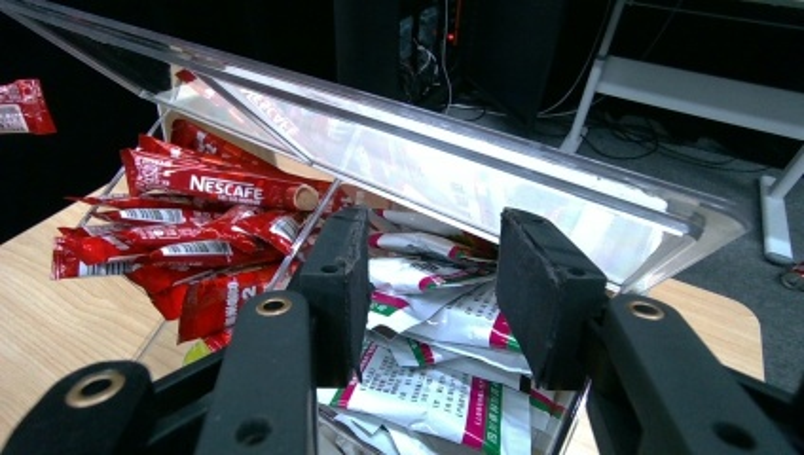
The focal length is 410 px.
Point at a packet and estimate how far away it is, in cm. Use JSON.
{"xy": [25, 118], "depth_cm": 21.0}
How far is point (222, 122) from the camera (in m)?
0.223
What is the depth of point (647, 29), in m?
1.621
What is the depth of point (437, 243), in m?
0.186
